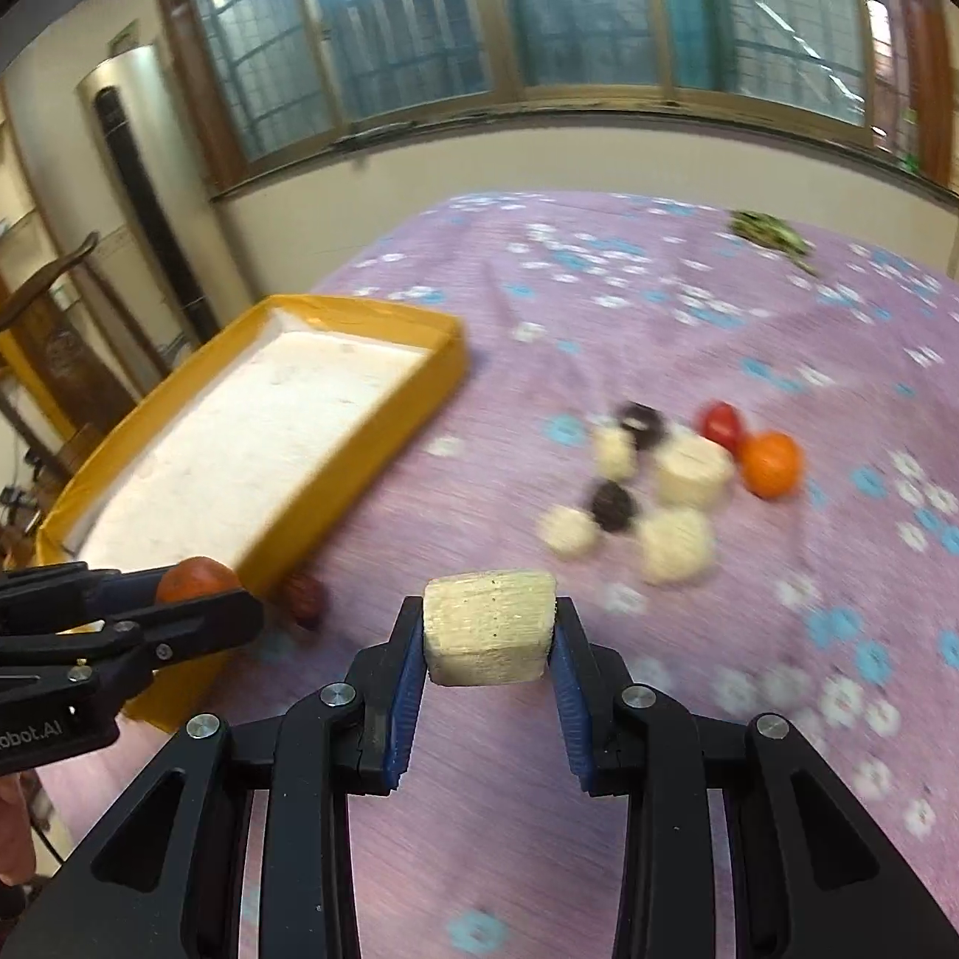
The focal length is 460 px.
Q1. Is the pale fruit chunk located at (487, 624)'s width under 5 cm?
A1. yep

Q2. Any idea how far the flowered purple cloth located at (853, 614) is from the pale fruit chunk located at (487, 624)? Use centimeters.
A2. 18.3

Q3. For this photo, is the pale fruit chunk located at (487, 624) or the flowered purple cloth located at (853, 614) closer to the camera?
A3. pale fruit chunk

